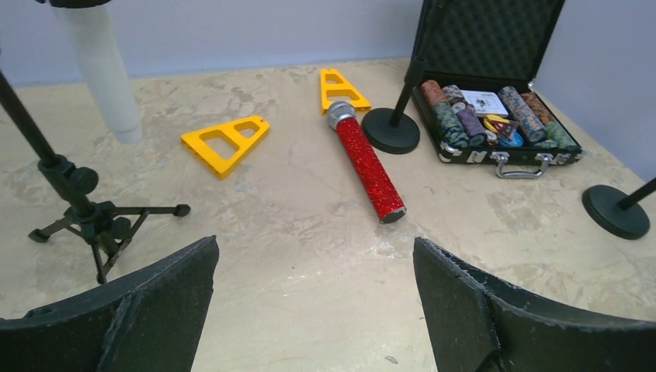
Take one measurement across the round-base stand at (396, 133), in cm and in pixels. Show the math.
Actual span ≈ 10.7 cm
Edge pixels: (362, 120), (418, 142)
Span in pixels = sqrt((418 - 362)^2 + (142 - 120)^2) = 60 px
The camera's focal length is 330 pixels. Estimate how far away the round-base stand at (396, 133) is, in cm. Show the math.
Distance = focal length * actual span / span in pixels = 330 * 10.7 / 60 = 58.8 cm
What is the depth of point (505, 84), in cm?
73.1
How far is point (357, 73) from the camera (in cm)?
71.6
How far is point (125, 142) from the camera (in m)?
0.330
